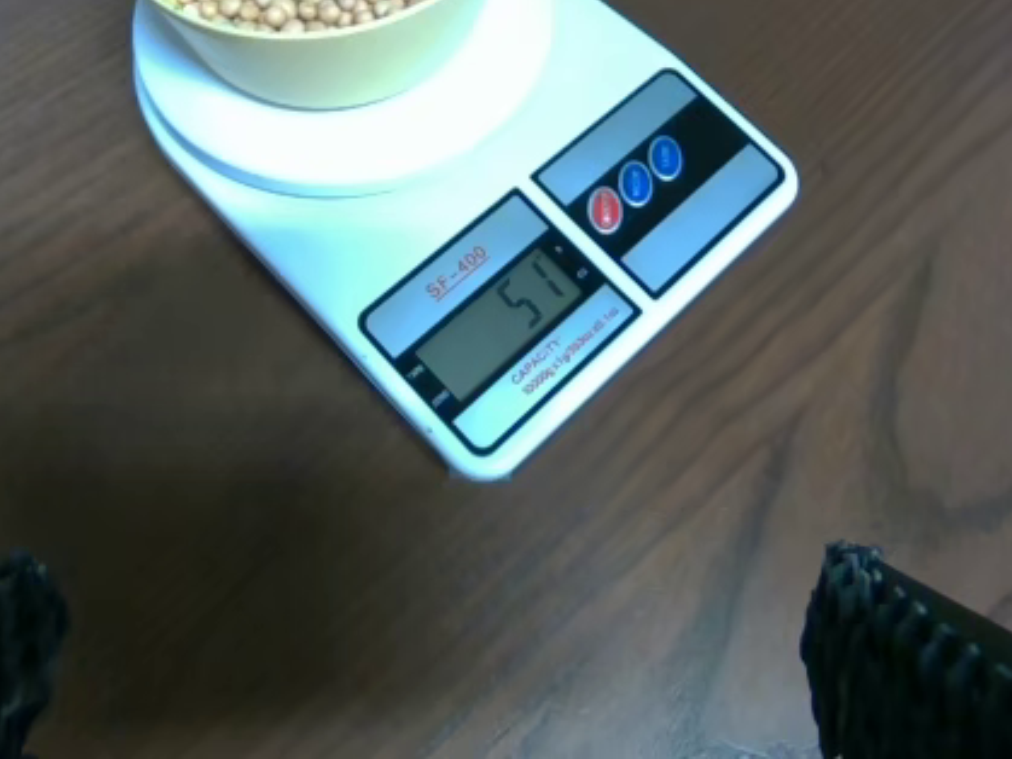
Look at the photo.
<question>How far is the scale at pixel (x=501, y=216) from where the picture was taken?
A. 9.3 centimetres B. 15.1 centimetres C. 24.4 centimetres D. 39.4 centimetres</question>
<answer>C. 24.4 centimetres</answer>
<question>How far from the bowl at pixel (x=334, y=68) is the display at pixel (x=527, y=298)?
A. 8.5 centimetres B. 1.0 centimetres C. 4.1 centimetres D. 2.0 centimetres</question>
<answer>A. 8.5 centimetres</answer>
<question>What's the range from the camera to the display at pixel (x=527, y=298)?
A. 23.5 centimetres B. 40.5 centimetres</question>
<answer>A. 23.5 centimetres</answer>
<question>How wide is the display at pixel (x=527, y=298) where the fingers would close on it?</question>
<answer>2.0 centimetres</answer>
